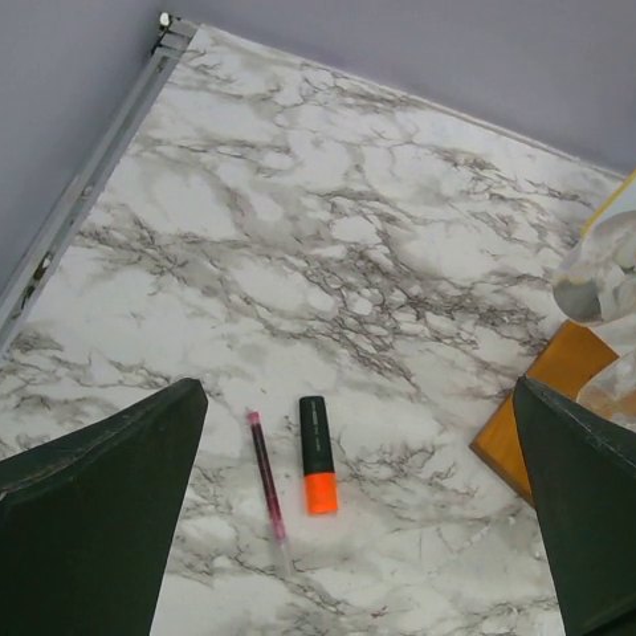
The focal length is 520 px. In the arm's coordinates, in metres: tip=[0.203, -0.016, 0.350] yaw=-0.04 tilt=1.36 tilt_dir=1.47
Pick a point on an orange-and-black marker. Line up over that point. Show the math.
Orange-and-black marker: pixel (318, 467)
Spot straight below the gripper: (266, 525)
Gap right in the picture ≈ 0.040 m
Gap up in the picture ≈ 0.049 m
Picture right, in the arm's axes = (cos(yaw), sin(yaw)) = (cos(-0.04), sin(-0.04)) = (0.999, -0.040)
Picture up, in the arm's axes = (-sin(yaw), cos(yaw)) = (0.040, 0.999)
Move = gap right × picture right + gap up × picture up = 0.040 × (0.999, -0.040) + 0.049 × (0.040, 0.999) = (0.042, 0.047) m
Goal = tip + move = (0.203, -0.016) + (0.042, 0.047) = (0.245, 0.031) m
Distance to move = √(0.042² + 0.047²) = 0.063 m
Lined up before the move (within 0.02 m)? 0.063 ≥ 0.02, so no
